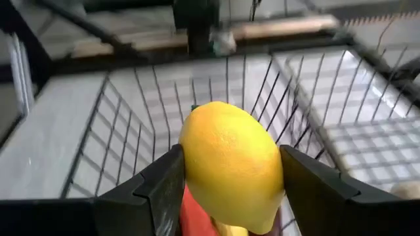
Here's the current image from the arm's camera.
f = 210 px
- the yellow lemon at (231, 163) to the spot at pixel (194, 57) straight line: 0.457 metres
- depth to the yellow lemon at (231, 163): 0.092 metres
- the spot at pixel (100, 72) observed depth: 0.529 metres
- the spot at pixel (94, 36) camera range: 0.465 metres
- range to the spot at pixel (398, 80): 0.420 metres
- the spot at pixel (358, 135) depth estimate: 0.347 metres
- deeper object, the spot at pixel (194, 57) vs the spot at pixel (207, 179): The spot at pixel (194, 57)
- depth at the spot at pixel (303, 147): 0.337 metres
